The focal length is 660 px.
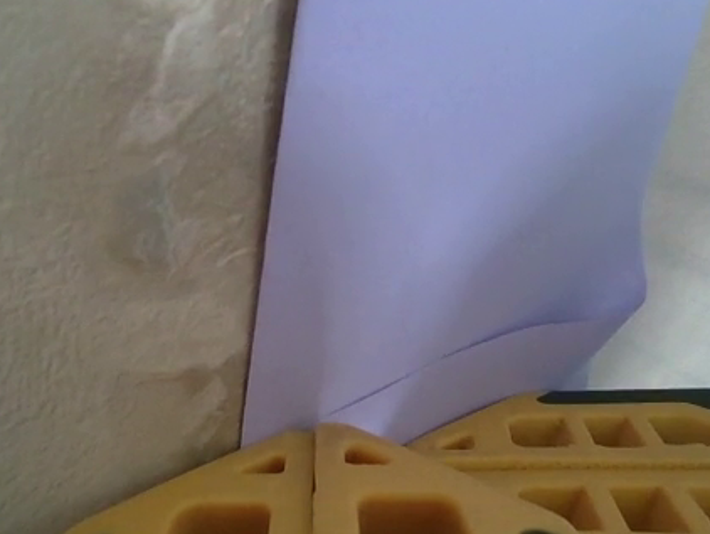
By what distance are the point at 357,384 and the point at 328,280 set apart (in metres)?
0.021

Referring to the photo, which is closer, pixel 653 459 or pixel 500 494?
pixel 500 494

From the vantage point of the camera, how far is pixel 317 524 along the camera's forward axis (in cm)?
6.7

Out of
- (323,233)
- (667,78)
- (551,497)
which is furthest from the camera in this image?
(667,78)

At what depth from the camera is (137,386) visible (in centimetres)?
7.0

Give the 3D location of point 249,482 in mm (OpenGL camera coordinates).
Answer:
(-12, -24, -76)

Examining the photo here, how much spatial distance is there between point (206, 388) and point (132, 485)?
0.014m

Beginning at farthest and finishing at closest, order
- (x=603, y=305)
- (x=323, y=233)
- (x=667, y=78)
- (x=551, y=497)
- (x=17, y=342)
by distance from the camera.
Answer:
(x=603, y=305)
(x=667, y=78)
(x=551, y=497)
(x=323, y=233)
(x=17, y=342)

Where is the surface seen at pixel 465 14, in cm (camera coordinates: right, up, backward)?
(1.3, 3.1, -7.9)

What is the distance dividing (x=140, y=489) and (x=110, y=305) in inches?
1.03

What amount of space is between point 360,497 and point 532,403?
6.5cm

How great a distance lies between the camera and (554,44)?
3.73 inches

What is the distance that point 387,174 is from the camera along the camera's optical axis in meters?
0.082

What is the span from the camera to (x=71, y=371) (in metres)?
0.063

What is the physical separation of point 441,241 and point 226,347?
36mm

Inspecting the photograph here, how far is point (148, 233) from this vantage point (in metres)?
0.062

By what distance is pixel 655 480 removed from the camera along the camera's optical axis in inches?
4.06

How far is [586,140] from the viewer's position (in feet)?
0.371

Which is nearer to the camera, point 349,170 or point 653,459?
point 349,170

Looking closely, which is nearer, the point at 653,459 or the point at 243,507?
the point at 243,507

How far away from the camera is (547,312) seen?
132 mm

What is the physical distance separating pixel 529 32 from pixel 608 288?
0.075 meters

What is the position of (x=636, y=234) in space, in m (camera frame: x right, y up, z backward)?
(0.060, 0.007, -0.145)
